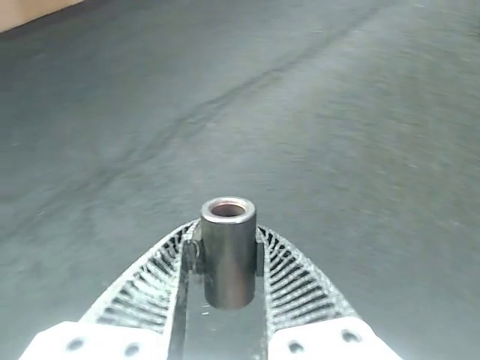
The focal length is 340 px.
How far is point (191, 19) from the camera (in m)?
0.294
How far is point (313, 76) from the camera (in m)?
0.253
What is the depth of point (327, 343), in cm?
7.6
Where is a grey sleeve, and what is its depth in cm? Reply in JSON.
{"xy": [227, 259], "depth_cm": 12.1}
